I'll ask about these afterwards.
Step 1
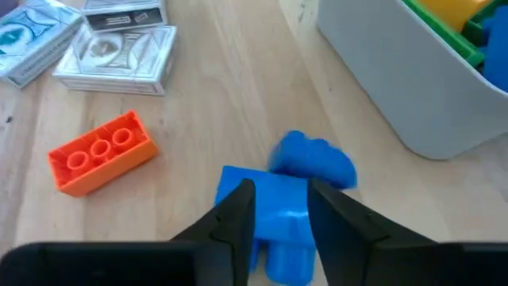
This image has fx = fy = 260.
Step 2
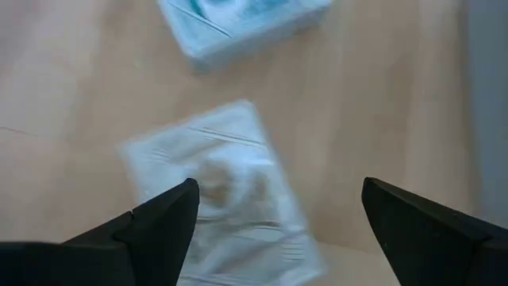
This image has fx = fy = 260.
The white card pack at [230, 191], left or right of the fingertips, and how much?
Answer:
left 23 millimetres
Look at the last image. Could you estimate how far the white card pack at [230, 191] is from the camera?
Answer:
127 millimetres
